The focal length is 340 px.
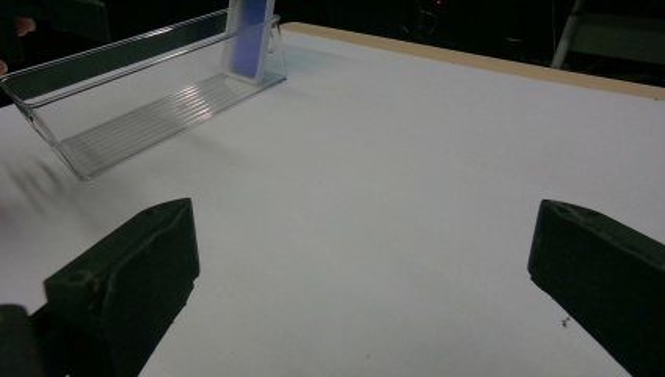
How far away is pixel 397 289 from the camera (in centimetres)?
19.1

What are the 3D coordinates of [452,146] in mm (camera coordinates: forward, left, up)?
(291, -103, 35)

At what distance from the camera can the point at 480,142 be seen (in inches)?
11.51

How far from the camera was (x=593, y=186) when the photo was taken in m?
0.241

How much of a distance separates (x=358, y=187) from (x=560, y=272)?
0.609 feet

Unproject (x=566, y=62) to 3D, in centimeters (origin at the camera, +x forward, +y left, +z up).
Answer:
(149.3, -103.7, 55.5)

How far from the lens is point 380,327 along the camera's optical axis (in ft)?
0.576

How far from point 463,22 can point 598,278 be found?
1.985m

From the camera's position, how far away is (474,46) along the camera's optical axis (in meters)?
1.766

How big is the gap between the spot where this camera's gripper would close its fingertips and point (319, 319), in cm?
9.5

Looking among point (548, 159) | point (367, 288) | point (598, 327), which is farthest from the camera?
point (548, 159)

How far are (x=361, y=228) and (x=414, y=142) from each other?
11.2 cm

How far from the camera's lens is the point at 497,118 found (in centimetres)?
31.9

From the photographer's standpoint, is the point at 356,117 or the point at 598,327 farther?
the point at 356,117

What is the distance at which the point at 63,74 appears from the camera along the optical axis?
1.079 ft

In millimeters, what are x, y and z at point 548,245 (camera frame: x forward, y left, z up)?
(83, -53, -14)

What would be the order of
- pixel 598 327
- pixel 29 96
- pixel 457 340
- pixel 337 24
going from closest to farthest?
pixel 598 327 < pixel 457 340 < pixel 29 96 < pixel 337 24

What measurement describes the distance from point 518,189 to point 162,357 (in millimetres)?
247

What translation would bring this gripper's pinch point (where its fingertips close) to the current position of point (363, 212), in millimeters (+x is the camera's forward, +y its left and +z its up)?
(128, -13, -11)

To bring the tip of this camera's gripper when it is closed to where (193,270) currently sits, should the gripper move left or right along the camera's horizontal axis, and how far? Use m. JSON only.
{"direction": "left", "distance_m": 0.043}

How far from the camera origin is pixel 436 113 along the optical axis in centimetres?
33.3

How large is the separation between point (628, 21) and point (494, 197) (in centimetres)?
148.1

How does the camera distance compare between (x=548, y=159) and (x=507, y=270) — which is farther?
(x=548, y=159)

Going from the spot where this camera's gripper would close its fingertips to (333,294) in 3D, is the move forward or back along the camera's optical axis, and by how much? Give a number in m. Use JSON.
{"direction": "forward", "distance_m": 0.080}

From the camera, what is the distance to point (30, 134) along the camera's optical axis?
369 mm

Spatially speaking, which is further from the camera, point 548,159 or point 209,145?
point 209,145

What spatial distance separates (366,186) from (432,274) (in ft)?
0.288
